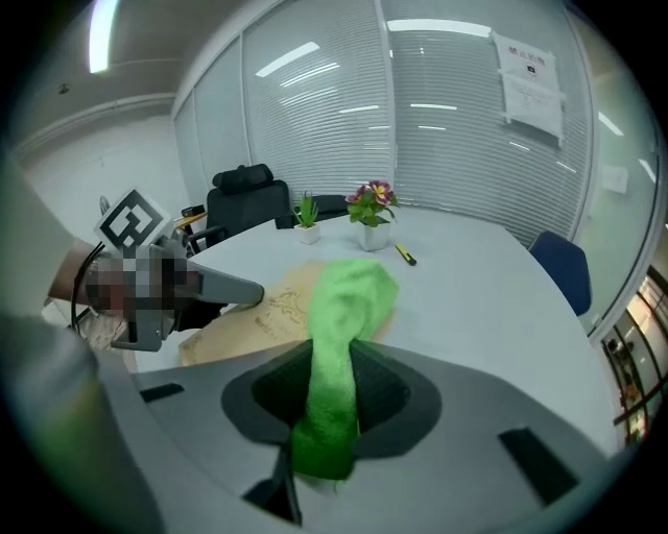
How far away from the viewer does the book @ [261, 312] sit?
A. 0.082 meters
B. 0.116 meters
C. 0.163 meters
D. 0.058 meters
C
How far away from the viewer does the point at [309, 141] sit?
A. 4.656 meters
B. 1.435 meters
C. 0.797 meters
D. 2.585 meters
C
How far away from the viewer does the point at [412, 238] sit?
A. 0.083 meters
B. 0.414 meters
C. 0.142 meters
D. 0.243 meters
B
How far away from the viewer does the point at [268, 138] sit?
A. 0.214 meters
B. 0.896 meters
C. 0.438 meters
B
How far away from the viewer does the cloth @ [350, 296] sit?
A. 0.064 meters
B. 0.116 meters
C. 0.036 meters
B
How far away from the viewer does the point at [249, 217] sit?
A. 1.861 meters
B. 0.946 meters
B
